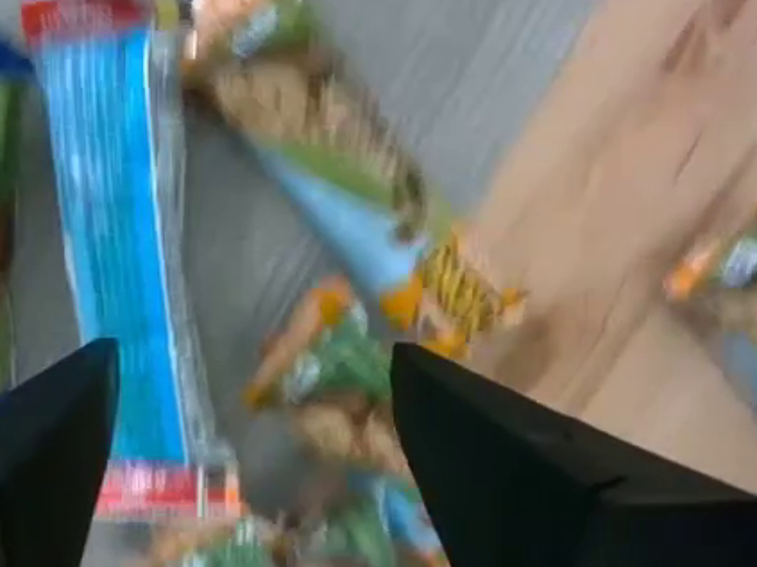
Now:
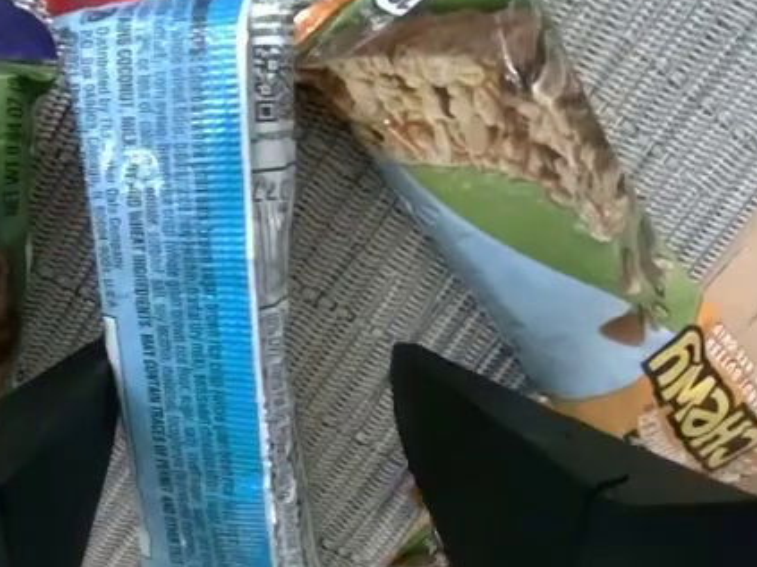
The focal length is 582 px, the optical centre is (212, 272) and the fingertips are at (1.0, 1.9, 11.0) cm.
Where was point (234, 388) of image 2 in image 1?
[147, 276]
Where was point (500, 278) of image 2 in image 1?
[321, 209]
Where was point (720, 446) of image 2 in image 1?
[476, 312]
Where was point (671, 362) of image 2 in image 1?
[434, 254]
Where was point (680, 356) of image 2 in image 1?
[440, 251]
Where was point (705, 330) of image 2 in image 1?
[458, 237]
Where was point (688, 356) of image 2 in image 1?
[445, 251]
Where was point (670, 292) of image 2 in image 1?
[432, 215]
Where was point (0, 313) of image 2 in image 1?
[0, 243]
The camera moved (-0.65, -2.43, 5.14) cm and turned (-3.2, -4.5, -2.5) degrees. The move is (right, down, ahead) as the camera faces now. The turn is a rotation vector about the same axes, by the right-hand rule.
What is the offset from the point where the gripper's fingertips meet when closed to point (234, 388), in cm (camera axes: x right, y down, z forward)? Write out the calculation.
In image 1: (147, 276)
Lens distortion: small
With the camera's turn undone = (147, 276) rotated by (3.2, 4.5, 2.5) degrees = (194, 242)
Parallax in y = 242 - 388 = -146 px
Pixels from centre = 242 - 272 = -30 px
Depth = (focal length × move down - pixels from centre × move ahead) / parallax = (582 × (-2.43) - (-30) × 5.14) / (-146) = (-1414.26 - (-154.2)) / (-146) = -1260.06 / (-146) = 8.6 cm
Right of the camera = (x - centre x) × depth / focal length = (234 - 212) × 8.6 / 582 = 0.3 cm
Down from the camera = (y - centre y) × depth / focal length = (388 - 272) × 8.6 / 582 = 1.7 cm
Offset = (right, down, depth) - fingertips = (0.3, 1.7, 8.6) - (1.0, 1.9, 11.0) = (-0.7, -0.2, -2.4) cm
Between the fingers? yes
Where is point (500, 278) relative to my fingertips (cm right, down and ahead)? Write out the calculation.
In image 1: (321, 209)
Lens distortion: small
With the camera's turn undone = (321, 209) rotated by (3.2, 4.5, 2.5) degrees = (374, 180)
Parallax in x = 374 - 500 = -126 px
Pixels from centre = 374 - 212 = 162 px
Depth = (focal length × move right - pixels from centre × move ahead) / parallax = (582 × (-0.65) - 162 × 5.14) / (-126) = (-378.3 - 832.68) / (-126) = -1210.98 / (-126) = 9.6 cm
Right of the camera = (x - centre x) × depth / focal length = (500 - 212) × 9.6 / 582 = 4.8 cm
Down from the camera = (y - centre y) × depth / focal length = (278 - 272) × 9.6 / 582 = 0.1 cm
Offset = (right, down, depth) - fingertips = (4.8, 0.1, 9.6) - (1.0, 1.9, 11.0) = (3.8, -1.8, -1.4) cm
Between the fingers? no
